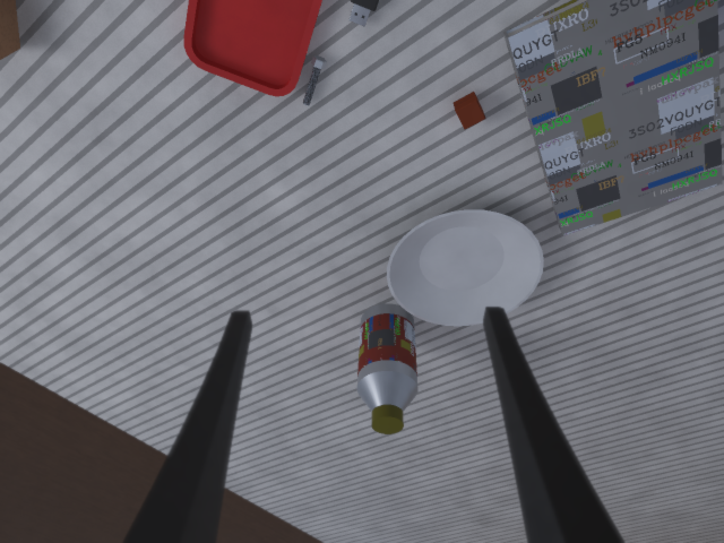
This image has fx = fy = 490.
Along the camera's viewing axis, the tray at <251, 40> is 360 mm out.
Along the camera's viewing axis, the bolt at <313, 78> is 372 mm out.
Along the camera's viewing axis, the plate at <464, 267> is 494 mm out.
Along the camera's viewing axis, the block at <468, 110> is 373 mm out.
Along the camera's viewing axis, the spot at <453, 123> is 399 mm out.
